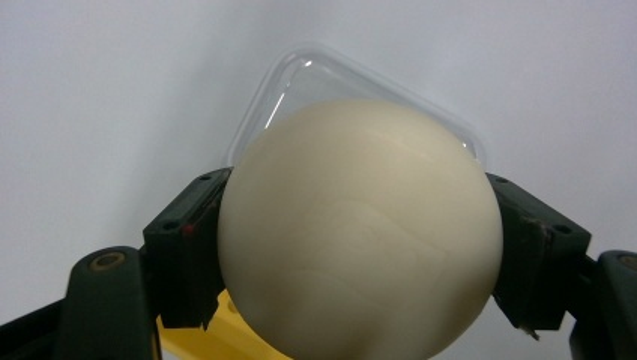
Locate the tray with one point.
(218,338)
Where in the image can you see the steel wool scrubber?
I can't tell, because I don't see any steel wool scrubber.
